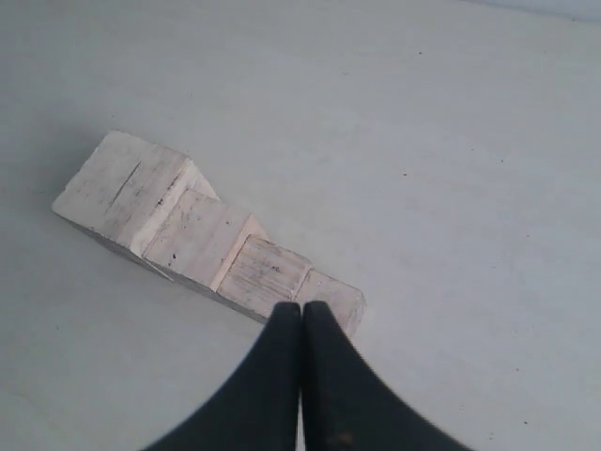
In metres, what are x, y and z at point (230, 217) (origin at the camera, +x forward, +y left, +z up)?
(0.330, 0.049, -0.007)

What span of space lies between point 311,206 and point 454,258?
4.77 inches

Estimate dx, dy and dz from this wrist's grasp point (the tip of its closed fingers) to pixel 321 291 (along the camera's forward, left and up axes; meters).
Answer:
(0.195, -0.014, -0.024)

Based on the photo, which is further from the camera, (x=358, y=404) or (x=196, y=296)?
(x=196, y=296)

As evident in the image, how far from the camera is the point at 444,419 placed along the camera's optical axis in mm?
302

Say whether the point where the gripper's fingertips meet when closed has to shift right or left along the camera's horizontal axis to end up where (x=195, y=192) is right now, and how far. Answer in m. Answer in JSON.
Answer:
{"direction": "left", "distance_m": 0.079}

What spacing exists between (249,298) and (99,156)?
0.16 metres

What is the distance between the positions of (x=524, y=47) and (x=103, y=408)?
0.46 m

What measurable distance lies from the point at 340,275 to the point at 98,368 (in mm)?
203

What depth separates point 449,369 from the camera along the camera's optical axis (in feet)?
1.03

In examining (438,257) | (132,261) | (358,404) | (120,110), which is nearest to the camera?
(358,404)

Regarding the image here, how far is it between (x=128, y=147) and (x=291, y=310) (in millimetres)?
287

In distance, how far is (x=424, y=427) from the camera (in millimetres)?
67

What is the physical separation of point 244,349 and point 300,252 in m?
0.09

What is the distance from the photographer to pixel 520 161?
37.2 centimetres

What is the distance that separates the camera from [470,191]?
36.8 centimetres

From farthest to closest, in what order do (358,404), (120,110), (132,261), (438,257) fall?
(120,110) > (132,261) > (438,257) > (358,404)

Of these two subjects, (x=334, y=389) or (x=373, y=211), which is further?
(x=373, y=211)

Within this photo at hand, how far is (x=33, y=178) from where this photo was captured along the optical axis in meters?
0.47

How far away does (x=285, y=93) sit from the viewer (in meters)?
0.45

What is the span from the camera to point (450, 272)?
1.121ft

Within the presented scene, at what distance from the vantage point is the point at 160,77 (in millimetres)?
494

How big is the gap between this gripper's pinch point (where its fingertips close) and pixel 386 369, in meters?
0.23

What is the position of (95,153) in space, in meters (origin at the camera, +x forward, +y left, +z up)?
(0.359, 0.157, 0.042)

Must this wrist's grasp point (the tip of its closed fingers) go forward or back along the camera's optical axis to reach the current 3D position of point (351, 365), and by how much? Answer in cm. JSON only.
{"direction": "back", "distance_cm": 3.5}

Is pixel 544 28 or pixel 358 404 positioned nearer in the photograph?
pixel 358 404

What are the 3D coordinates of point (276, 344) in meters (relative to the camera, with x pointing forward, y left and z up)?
(0.092, 0.004, -0.027)
